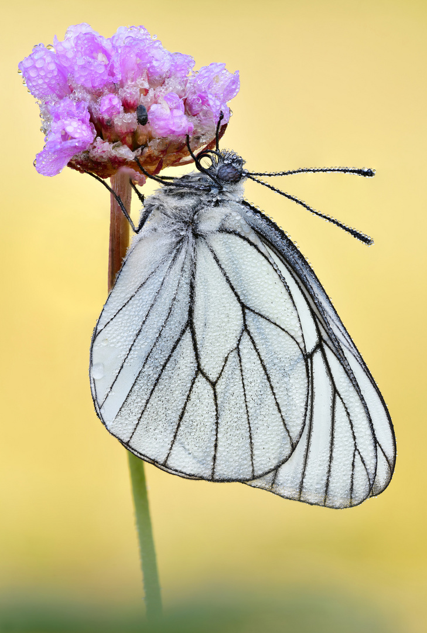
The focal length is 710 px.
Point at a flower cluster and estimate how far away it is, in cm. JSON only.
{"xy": [123, 101], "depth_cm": 6.8}
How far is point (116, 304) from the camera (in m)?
0.073
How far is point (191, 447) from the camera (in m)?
0.077
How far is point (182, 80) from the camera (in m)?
0.070
